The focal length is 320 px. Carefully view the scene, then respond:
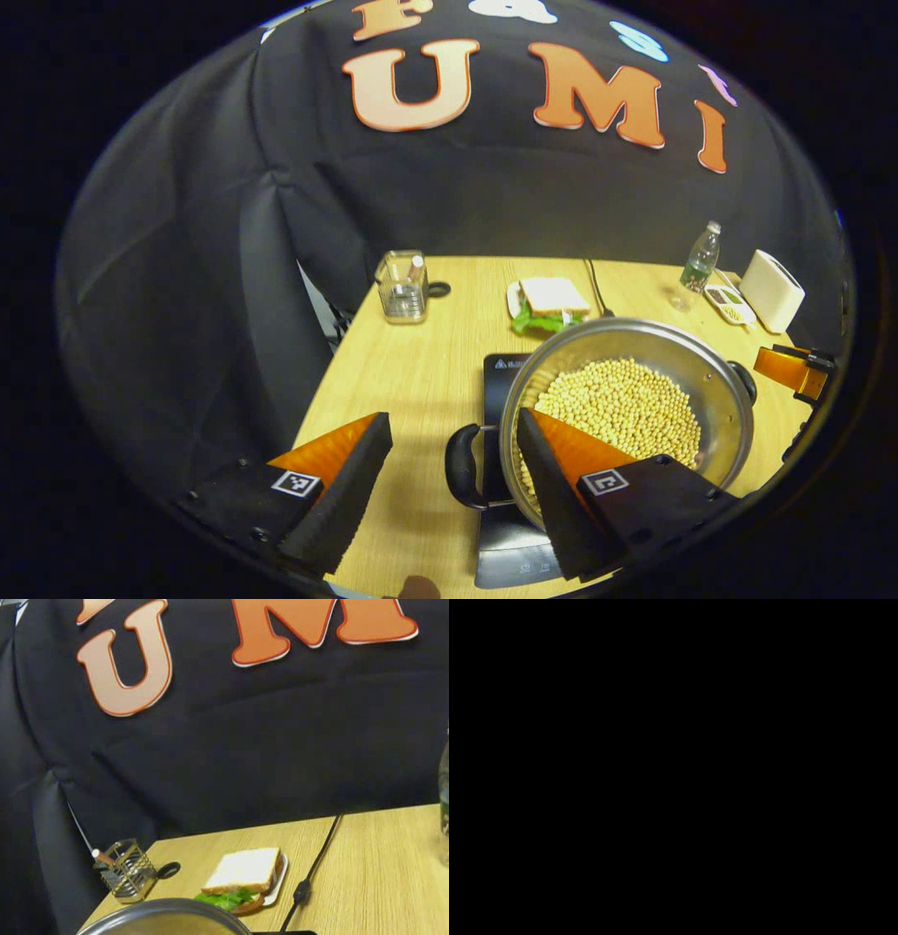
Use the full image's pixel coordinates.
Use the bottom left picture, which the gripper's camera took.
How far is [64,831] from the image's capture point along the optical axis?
0.791m

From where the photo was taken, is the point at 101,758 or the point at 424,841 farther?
the point at 101,758

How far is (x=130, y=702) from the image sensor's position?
2.386 feet

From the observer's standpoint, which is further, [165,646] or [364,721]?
[165,646]

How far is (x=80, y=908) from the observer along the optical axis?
73.3 cm

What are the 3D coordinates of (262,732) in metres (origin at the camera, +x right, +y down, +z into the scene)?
(0.073, -0.080, 0.637)

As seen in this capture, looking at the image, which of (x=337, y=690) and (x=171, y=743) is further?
(x=171, y=743)

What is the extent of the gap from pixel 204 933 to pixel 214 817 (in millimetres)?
528

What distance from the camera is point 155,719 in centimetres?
72.2

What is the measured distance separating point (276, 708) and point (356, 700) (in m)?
0.155

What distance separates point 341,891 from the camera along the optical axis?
35.8 centimetres

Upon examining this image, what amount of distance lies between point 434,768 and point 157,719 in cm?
61.5

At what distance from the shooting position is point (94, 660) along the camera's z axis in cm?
72.6

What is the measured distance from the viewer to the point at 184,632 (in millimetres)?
620

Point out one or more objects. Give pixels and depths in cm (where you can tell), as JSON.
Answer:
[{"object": "wire utensil holder", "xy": [126, 870]}, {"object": "sandwich", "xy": [246, 873], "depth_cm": 42.1}]

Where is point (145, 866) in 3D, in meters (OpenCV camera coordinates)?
(-0.157, 0.197, 0.550)

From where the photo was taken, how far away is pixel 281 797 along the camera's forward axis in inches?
26.60

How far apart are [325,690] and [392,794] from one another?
0.282m
